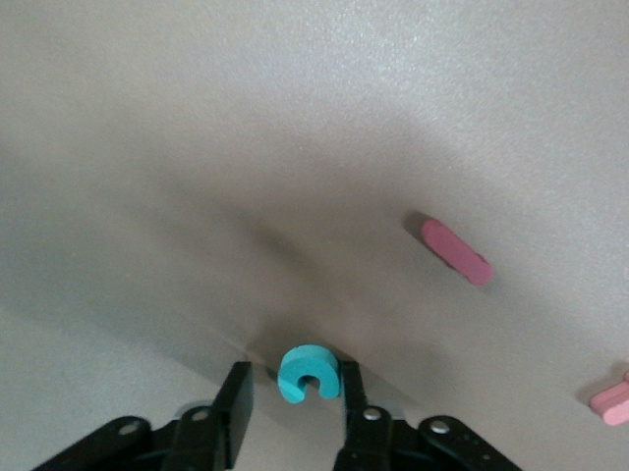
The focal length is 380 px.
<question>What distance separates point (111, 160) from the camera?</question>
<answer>Approx. 13.2 cm.</answer>
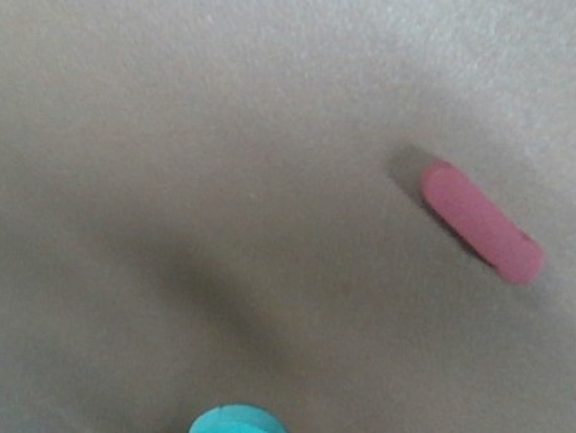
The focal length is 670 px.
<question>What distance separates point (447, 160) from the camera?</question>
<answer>Approx. 13.0 cm.</answer>
